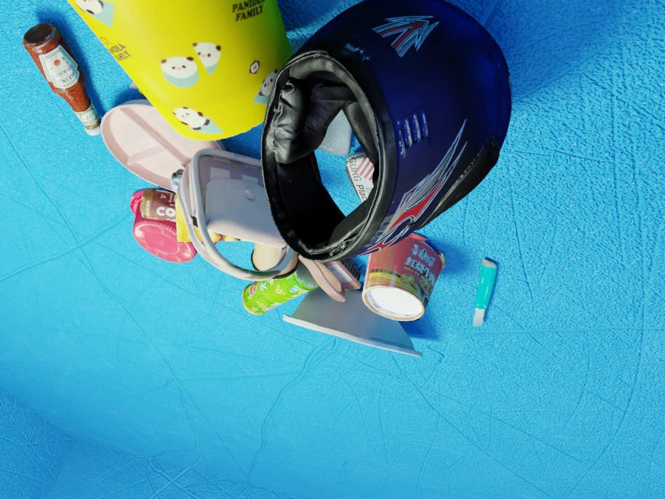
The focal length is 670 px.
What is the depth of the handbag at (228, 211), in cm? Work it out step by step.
Edge pixels: (204, 148), (257, 281)
True size parallel to the image plane: about 22.1 cm
Size in pixels = sqrt((257 - 204)^2 + (281 - 148)^2) = 143 px
Distance from the camera = focal length * true size / size in pixels = 670 * 22.1 / 143 = 103.5 cm
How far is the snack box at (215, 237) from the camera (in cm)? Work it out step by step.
Edge pixels: (175, 194), (240, 240)
True size parallel to the image plane: about 14.2 cm
Size in pixels = sqrt((240 - 175)^2 + (240 - 194)^2) = 80 px
Distance from the camera = focal length * true size / size in pixels = 670 * 14.2 / 80 = 118.9 cm
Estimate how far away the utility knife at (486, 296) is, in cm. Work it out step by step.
Edge pixels: (490, 258), (479, 326)
True size parallel to the image plane: about 12.2 cm
Size in pixels = sqrt((490 - 479)^2 + (326 - 258)^2) = 69 px
Distance from the camera = focal length * true size / size in pixels = 670 * 12.2 / 69 = 118.5 cm
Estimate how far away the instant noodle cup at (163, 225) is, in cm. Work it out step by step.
Edge pixels: (145, 188), (173, 262)
True size parallel to the image plane: about 15.8 cm
Size in pixels = sqrt((173 - 145)^2 + (262 - 188)^2) = 79 px
Distance from the camera = focal length * true size / size in pixels = 670 * 15.8 / 79 = 134.0 cm
